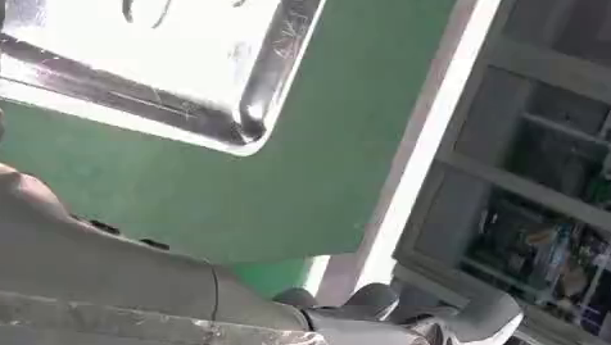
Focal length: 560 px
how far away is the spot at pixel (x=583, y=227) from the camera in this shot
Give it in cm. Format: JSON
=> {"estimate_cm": 272.5}
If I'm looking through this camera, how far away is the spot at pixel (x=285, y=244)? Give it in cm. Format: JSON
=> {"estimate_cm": 56.3}
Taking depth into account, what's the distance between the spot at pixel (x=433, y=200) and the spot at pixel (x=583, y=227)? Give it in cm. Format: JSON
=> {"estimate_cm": 79.8}
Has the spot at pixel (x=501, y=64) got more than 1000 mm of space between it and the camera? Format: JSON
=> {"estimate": true}
